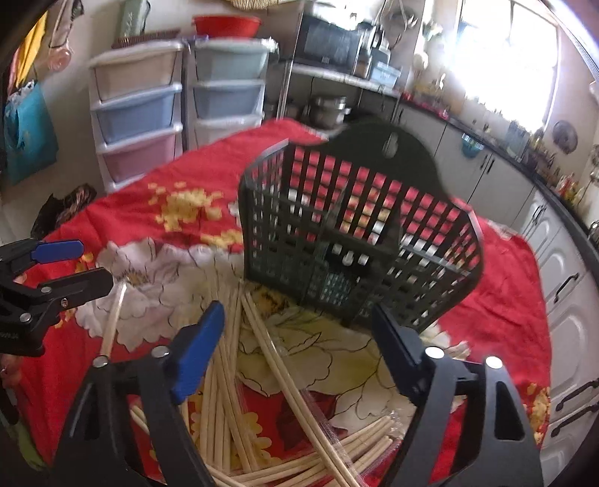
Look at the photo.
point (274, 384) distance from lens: 15.3 centimeters
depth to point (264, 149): 44.6 centimeters
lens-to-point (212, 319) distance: 9.7 centimeters
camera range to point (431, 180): 16.1 centimeters
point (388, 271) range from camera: 14.9 centimeters
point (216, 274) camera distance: 21.4 centimeters
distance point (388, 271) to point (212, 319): 11.5 centimeters
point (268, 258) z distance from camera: 19.1 centimeters
